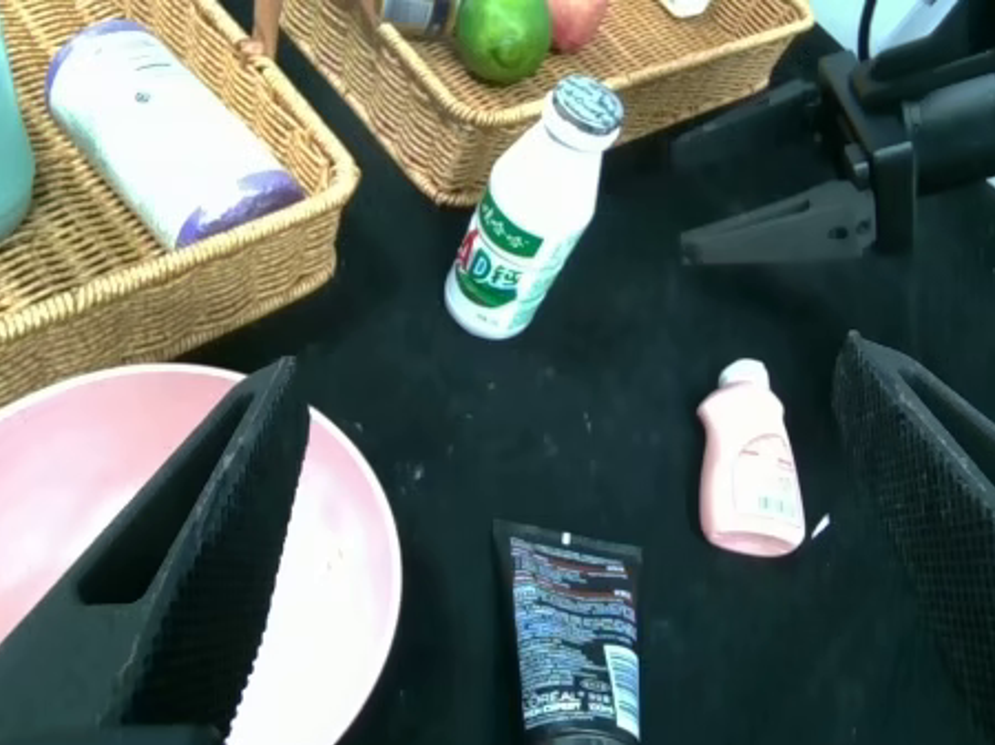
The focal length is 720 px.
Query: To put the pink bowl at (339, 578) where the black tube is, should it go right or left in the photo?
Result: right
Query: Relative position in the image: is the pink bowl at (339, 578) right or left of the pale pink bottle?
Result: left
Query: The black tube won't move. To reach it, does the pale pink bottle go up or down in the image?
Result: down
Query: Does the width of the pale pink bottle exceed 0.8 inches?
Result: yes
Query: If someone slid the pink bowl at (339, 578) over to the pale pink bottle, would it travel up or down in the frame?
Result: up
